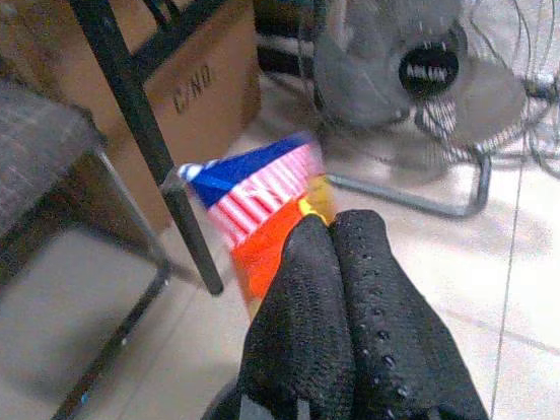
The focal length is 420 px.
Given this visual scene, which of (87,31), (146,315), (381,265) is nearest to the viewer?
(381,265)

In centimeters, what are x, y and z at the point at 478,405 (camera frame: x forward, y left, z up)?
(5.7, -2.8, -2.8)

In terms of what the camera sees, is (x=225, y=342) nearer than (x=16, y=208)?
No

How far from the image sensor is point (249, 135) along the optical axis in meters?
1.09

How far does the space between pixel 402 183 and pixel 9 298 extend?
0.89 meters

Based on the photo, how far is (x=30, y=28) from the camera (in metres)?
0.49

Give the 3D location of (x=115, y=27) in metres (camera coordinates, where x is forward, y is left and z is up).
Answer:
(0.404, 0.162, 0.180)

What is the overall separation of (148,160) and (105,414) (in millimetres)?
474

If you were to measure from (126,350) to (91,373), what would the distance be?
0.217 feet

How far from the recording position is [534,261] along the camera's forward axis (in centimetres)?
84.3

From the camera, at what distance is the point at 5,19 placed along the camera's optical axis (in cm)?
49.2

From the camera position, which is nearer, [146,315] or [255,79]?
[146,315]

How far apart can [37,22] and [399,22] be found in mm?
549

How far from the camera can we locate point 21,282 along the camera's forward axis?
86.7 centimetres

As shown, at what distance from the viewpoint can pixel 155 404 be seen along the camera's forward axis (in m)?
0.72

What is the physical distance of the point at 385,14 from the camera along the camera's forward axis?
700 millimetres

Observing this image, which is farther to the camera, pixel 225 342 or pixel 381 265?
pixel 225 342

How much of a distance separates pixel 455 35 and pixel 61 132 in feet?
2.11

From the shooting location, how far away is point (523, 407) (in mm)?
682

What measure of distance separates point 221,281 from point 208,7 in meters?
0.50

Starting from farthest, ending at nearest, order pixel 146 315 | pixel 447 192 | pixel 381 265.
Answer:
pixel 447 192, pixel 146 315, pixel 381 265

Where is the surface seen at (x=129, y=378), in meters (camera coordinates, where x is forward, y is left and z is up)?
(0.746, 0.269, -0.303)

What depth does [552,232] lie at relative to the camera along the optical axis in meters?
0.88
